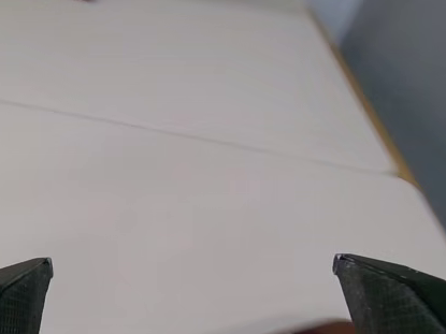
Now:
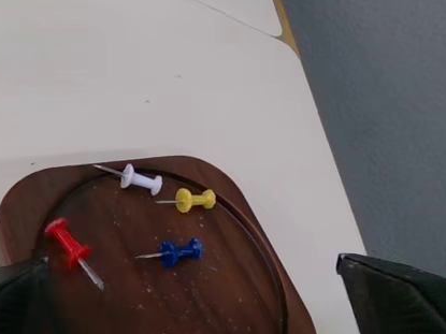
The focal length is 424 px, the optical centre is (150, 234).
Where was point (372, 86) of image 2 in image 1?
out of view
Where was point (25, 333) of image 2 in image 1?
on the gripper
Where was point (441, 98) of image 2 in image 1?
out of view
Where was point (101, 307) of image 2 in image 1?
out of view
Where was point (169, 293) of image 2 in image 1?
out of view
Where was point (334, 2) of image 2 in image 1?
[437, 122]
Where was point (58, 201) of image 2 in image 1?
out of view
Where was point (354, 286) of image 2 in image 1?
on the gripper
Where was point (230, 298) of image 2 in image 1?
out of view
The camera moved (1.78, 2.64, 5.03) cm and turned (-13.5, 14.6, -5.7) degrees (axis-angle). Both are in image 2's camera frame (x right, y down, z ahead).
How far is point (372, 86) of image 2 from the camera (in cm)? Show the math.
Match in image 1: out of view, so can't triangulate
Depth ≈ 35.2 cm
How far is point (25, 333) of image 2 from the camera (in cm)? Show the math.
Match in image 1: it moves with the camera, so can't triangulate
Depth ≈ 8.5 cm
